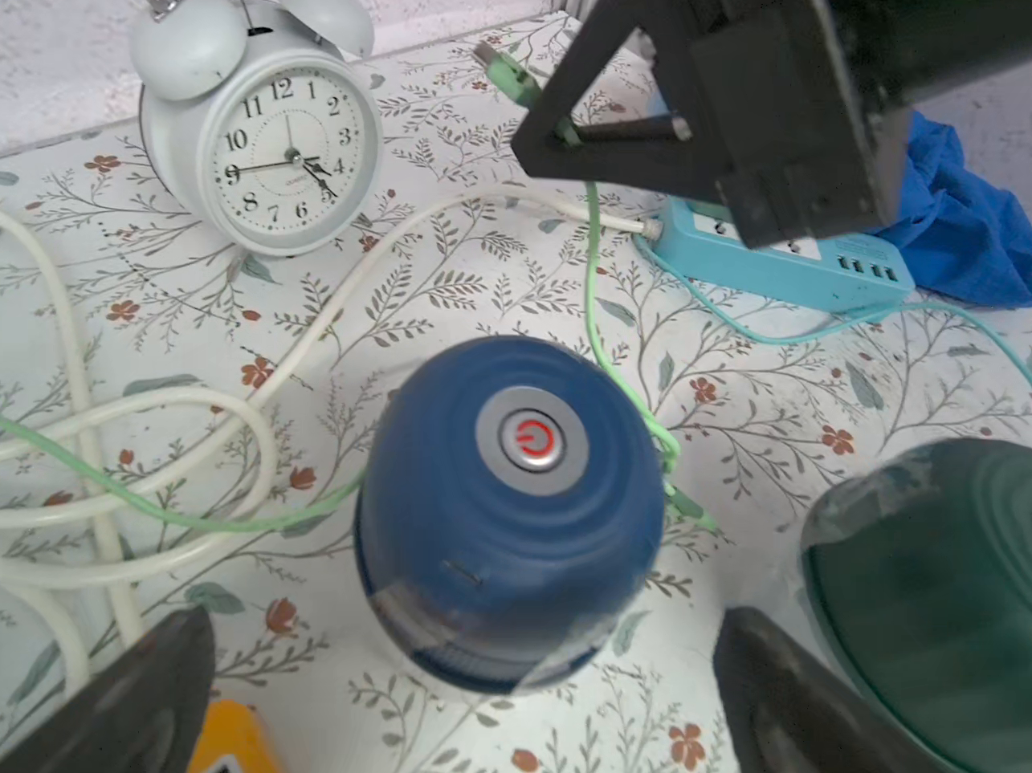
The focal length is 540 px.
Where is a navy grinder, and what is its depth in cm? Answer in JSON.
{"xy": [509, 514], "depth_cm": 12.4}
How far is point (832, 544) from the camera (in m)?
0.18
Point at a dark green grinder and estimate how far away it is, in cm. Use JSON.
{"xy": [1013, 630], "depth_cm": 13.4}
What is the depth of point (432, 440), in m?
0.14
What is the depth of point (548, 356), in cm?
15.7
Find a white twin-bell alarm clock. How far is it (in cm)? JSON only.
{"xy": [262, 130], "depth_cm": 24.1}
